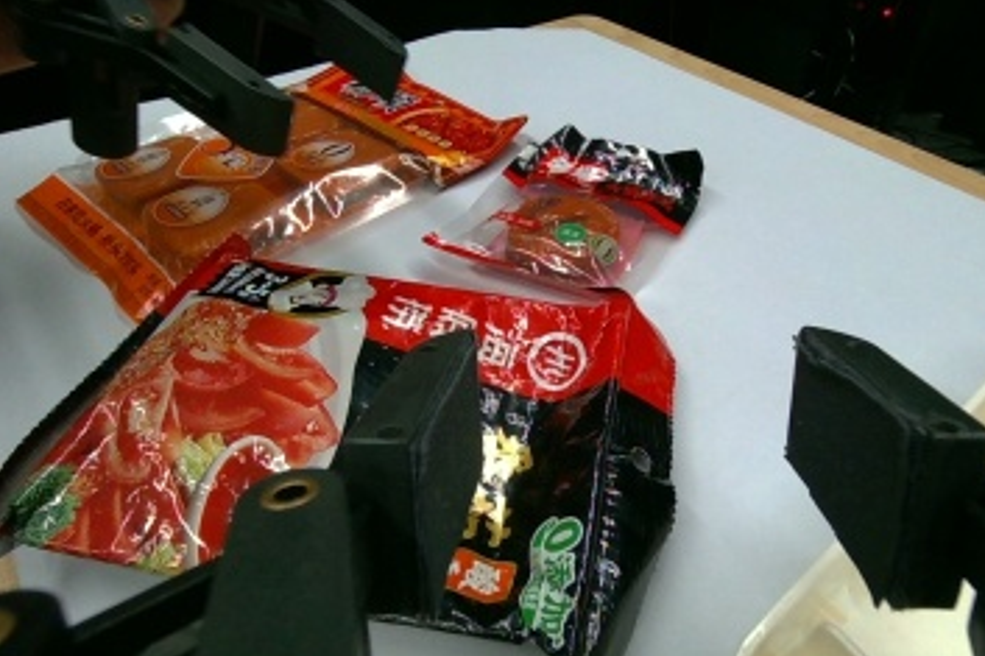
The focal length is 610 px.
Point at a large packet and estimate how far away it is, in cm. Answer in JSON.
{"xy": [140, 210], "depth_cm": 32.3}
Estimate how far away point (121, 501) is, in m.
0.188
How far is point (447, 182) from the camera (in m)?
0.380
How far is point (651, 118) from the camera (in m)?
0.459
